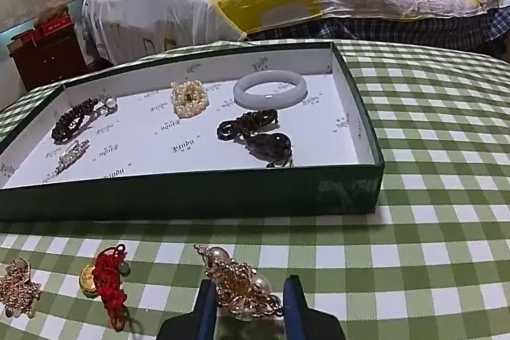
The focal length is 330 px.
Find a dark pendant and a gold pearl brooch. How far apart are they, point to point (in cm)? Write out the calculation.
Dark pendant: pixel (269, 146), depth ≈ 21.9 cm
Gold pearl brooch: pixel (188, 95), depth ≈ 30.2 cm
Gap across the image ≈ 9.8 cm
Depth gap = 30.2 − 21.9 = 8.3 cm
Distance = √(gap across the image² + depth gap²) = √(9.8² + 8.3²) = 12.8 cm
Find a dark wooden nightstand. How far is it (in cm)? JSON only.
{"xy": [50, 59], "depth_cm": 168.7}
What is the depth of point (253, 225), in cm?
18.5
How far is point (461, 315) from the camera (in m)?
0.125
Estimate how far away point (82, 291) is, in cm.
16.5
